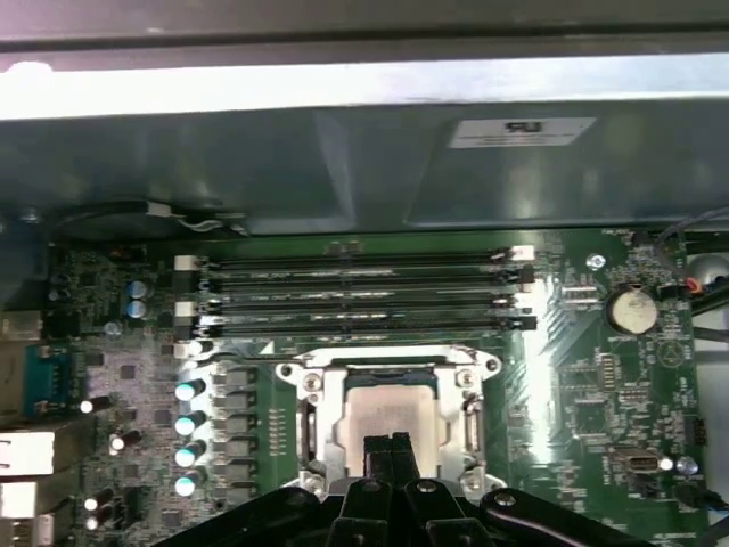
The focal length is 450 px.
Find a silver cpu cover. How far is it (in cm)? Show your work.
Location: (358, 393)
Edges: (298, 426), (481, 421)
Span in the image = √((481 - 298)² + (426 - 421)²) = 183 px
Physical span ≈ 8.2 cm
Distance from the camera = focal length · physical span / span in the image = 450 · 8.2 / 183 = 20.2 cm
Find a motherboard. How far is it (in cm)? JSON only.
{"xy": [229, 367], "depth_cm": 20.8}
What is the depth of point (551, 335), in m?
0.21
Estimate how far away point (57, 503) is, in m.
0.19
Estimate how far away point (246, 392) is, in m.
0.20
